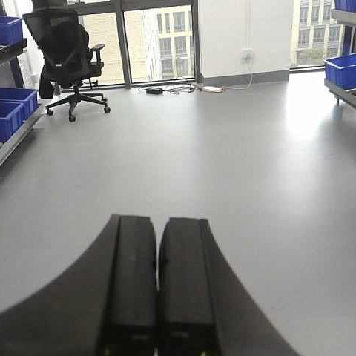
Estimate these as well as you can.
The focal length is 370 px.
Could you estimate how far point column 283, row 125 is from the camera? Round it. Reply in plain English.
I'd say 2.9 m.
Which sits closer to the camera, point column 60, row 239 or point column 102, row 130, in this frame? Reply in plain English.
That's point column 60, row 239.
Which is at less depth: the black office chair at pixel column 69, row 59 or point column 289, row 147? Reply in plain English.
Point column 289, row 147, it seems.
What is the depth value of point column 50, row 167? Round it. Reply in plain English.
Approximately 2.5 m.
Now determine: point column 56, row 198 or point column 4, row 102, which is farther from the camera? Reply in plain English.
Point column 4, row 102.
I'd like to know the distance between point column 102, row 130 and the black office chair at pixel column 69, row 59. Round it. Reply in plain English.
~0.7 m
